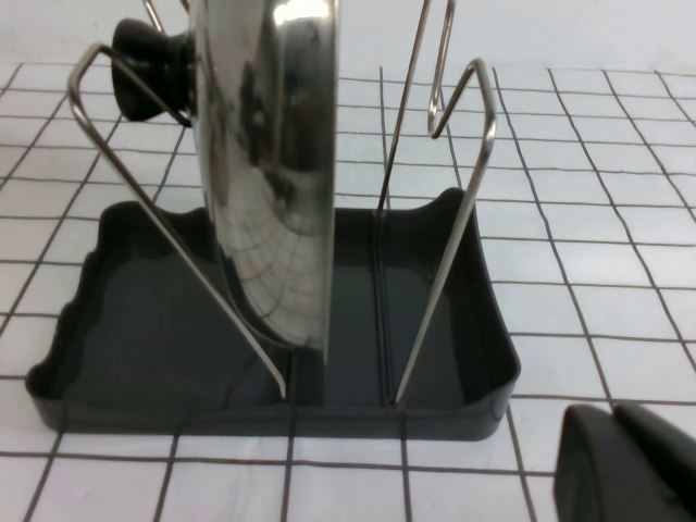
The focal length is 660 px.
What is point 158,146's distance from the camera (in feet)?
1.537

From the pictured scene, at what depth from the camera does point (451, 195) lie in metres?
0.394

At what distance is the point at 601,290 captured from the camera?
0.392m

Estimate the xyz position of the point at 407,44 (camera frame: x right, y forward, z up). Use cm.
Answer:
(5.1, 55.1, 19.2)

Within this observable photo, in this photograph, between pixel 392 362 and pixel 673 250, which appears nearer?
pixel 392 362

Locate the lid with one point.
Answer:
(272,185)

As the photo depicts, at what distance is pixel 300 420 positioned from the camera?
29.3cm

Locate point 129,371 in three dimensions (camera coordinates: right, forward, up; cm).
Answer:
(-10.4, 32.0, -4.7)

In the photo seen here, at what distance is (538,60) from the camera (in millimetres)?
582

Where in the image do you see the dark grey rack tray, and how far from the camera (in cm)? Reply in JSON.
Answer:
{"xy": [131, 338], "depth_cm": 33.5}

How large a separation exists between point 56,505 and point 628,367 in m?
0.281

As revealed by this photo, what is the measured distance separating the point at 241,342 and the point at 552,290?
0.603ft

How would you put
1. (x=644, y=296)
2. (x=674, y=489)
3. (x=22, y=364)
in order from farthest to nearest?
(x=644, y=296) > (x=22, y=364) > (x=674, y=489)

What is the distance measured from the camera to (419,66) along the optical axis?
0.566m

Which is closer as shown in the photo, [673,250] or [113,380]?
[113,380]

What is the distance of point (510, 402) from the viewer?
32.5 centimetres

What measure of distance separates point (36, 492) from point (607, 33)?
1.786 ft

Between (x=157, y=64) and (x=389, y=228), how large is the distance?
0.200 metres

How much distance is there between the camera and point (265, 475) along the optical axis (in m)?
0.286
